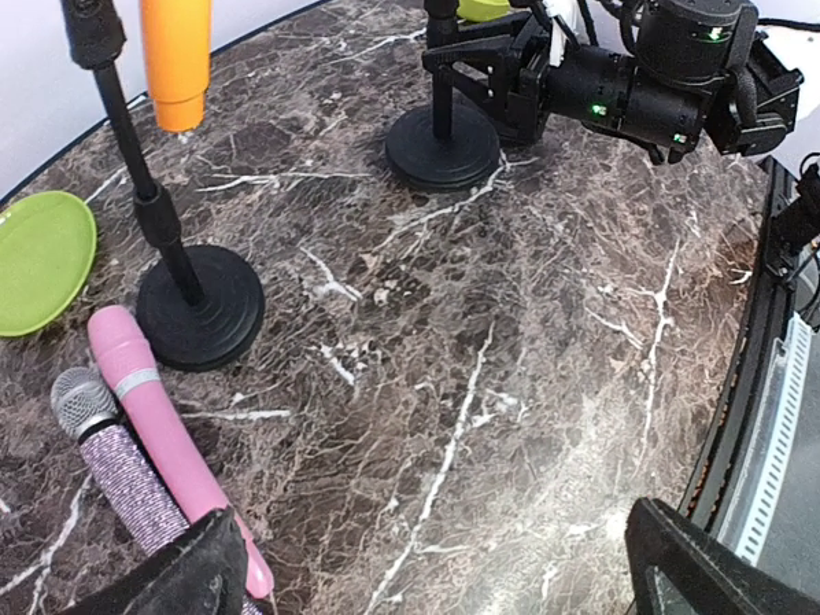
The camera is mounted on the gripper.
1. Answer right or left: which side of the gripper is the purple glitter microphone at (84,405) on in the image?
left
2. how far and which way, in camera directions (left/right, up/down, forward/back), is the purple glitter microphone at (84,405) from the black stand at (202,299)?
left: 6.1 centimetres, down: 7.1 centimetres, back: 8.0 centimetres
